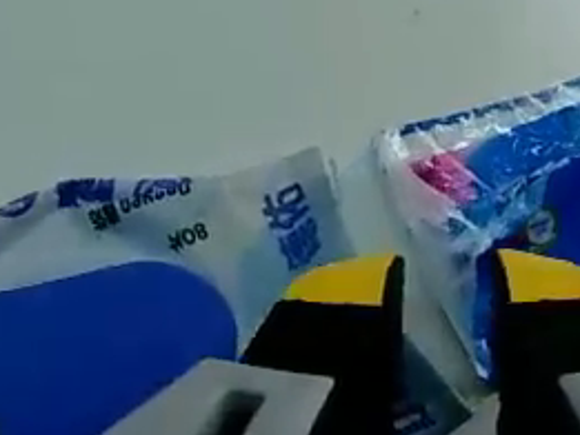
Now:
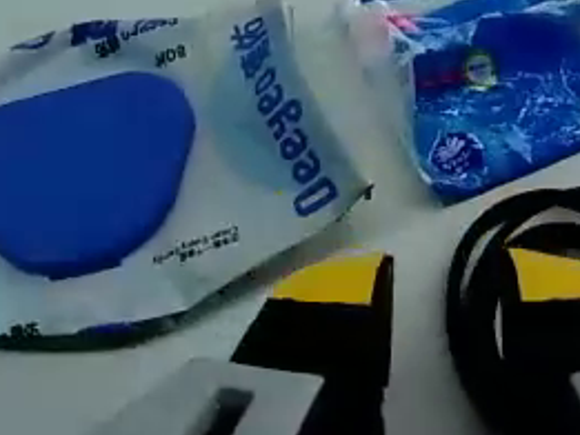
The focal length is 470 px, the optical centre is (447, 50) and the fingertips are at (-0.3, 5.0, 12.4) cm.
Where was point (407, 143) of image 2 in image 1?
[462, 332]
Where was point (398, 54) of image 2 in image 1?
[453, 233]
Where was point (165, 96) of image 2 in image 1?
[191, 292]
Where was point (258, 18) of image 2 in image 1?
[295, 186]
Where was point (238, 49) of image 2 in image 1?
[275, 229]
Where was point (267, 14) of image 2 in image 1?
[308, 182]
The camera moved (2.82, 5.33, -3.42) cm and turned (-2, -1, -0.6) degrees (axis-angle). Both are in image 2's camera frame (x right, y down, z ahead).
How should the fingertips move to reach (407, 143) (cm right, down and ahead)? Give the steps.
In image 1: (462, 332)
Lens distortion: too large to triangulate
Depth ≈ 17.3 cm
Right of the camera = (x - centre x) × depth / focal length = (407 - 447) × 17.3 / 470 = -1.5 cm
Down from the camera = (y - centre y) × depth / focal length = (143 - 50) × 17.3 / 470 = 3.4 cm
From the fingertips = (right, down, depth) - fingertips = (-1.5, 3.4, 17.3) - (-0.3, 5.0, 12.4) = (-1.2, -1.6, 4.9) cm
If I closed now, would that point be between the fingertips? no
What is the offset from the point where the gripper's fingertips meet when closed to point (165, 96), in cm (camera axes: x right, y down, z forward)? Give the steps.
In image 1: (191, 292)
Lens distortion: too large to triangulate
Depth ≈ 15.4 cm
Right of the camera ≈ -10.6 cm
Down from the camera ≈ 1.7 cm
From the fingertips = (right, down, depth) - fingertips = (-10.6, 1.7, 15.4) - (-0.3, 5.0, 12.4) = (-10.3, -3.3, 3.0) cm
If I closed now, would that point be between the fingertips? no
